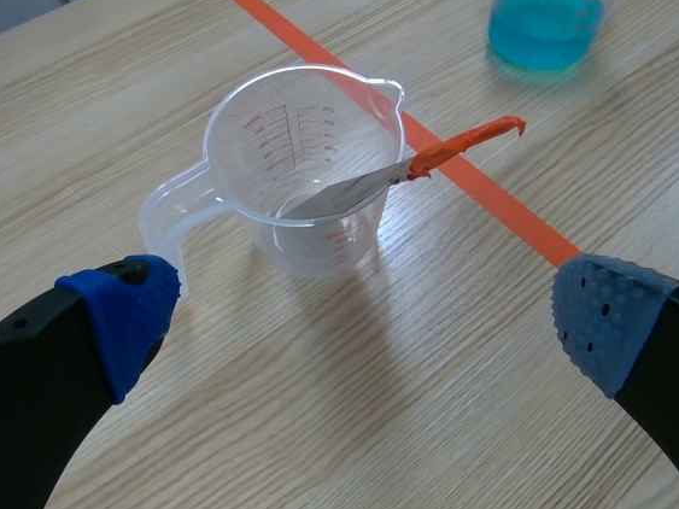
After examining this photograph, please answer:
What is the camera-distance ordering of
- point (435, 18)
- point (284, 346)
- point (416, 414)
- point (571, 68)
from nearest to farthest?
point (416, 414)
point (284, 346)
point (571, 68)
point (435, 18)

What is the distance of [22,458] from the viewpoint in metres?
0.070

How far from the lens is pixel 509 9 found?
0.332 m

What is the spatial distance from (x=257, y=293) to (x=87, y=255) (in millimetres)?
116

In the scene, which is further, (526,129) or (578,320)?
(526,129)

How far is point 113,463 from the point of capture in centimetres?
23.2

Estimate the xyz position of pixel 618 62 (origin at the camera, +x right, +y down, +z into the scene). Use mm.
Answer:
(211, -146, 362)

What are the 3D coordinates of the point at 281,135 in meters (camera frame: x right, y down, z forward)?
(-0.033, -0.067, 0.266)

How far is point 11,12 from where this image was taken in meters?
0.789

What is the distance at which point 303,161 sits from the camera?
29.0 cm

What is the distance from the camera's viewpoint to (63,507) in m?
0.223

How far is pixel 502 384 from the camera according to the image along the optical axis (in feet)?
0.804

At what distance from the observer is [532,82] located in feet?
1.164

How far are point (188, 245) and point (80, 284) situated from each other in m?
0.218

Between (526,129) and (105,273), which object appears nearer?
(105,273)

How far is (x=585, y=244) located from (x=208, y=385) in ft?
0.760

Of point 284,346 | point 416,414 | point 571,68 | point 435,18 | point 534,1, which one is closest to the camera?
point 416,414

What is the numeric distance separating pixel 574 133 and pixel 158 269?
12.39 inches

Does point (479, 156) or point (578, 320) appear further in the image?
point (479, 156)

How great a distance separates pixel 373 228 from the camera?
0.276 metres

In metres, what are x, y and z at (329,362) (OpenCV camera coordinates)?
(-0.005, 0.058, 0.255)

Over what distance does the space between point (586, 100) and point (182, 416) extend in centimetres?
33.9

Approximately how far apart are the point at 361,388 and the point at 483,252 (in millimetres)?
109
